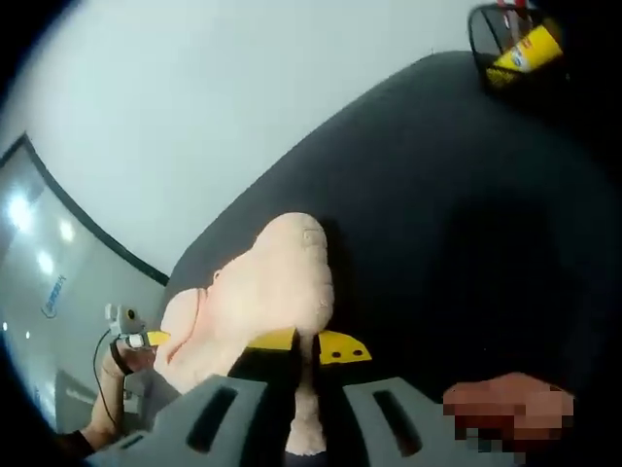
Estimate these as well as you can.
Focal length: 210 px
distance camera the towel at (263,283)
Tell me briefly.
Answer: Somewhere near 14.3 cm.
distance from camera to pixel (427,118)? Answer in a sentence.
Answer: I'd estimate 16.7 cm.
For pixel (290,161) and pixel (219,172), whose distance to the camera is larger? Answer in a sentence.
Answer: That's pixel (219,172).
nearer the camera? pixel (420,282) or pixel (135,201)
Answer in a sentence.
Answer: Pixel (420,282) is the nearer one.
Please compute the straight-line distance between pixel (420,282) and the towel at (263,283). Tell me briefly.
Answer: Around 10.4 cm, point to point.
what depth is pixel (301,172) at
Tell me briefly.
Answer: Depth: 30.1 cm.
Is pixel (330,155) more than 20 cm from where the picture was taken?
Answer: Yes
